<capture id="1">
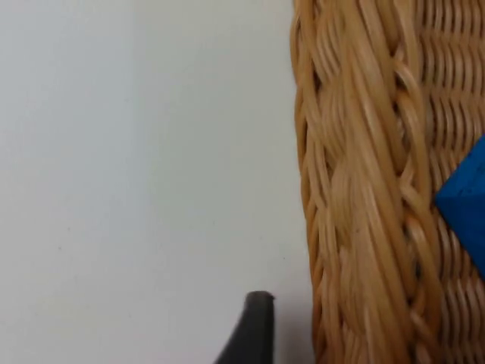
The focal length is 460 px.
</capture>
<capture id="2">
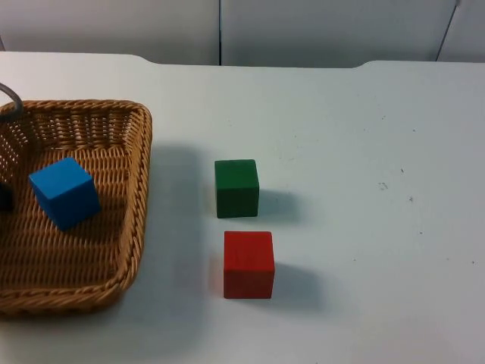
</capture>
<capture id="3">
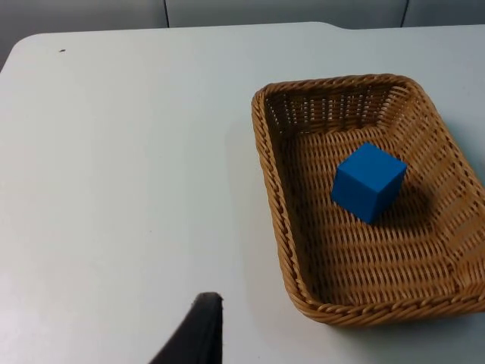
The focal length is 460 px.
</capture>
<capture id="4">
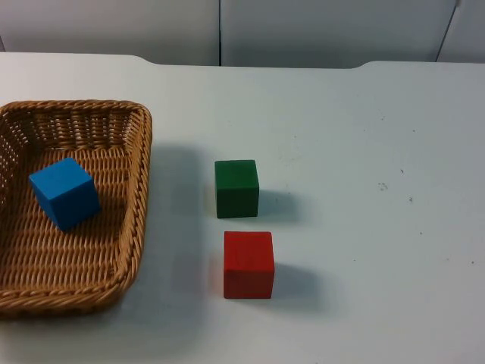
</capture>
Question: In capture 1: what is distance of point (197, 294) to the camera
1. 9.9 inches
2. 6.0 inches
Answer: 2. 6.0 inches

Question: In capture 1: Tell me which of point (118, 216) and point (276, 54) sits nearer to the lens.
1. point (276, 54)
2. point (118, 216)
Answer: 2. point (118, 216)

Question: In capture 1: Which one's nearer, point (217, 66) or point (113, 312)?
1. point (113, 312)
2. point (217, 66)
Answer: 1. point (113, 312)

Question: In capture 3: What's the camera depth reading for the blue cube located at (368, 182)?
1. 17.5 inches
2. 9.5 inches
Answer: 1. 17.5 inches

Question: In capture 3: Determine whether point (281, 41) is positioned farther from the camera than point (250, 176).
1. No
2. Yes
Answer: 2. Yes

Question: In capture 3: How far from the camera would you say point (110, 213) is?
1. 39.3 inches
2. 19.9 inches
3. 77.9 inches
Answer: 2. 19.9 inches

